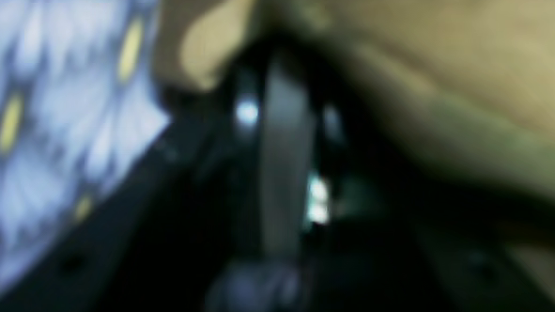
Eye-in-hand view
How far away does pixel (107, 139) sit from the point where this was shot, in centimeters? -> I'd estimate 9.7 centimeters.
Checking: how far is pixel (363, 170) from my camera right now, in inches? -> Somewhere near 3.3 inches.
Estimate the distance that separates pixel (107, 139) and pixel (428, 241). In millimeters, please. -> I'd say 61 millimeters.
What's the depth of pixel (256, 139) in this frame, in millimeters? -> Its depth is about 97 millimeters.
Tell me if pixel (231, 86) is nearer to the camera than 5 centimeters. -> No
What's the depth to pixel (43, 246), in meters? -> Looks like 0.104 meters.
